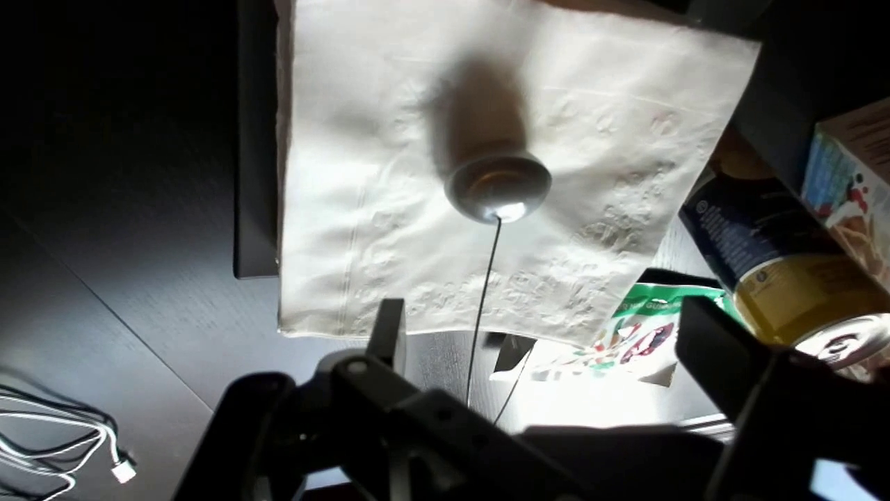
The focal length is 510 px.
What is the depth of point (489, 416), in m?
0.567
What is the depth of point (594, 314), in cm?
26.4
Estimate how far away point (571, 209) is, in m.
0.219
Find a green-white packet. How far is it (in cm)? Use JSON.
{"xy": [646, 327], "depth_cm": 44.8}
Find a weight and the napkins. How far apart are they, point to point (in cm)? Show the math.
Weight: pixel (498, 191), depth ~ 19.0 cm
Napkins: pixel (418, 271), depth ~ 23.5 cm
Difference across the image ~ 4.5 cm
Depth difference = 23.5 - 19.0 = 4.5 cm
Distance = sqrt(difference across the image**2 + depth difference**2) = sqrt(4.5**2 + 4.5**2) = 6.4 cm
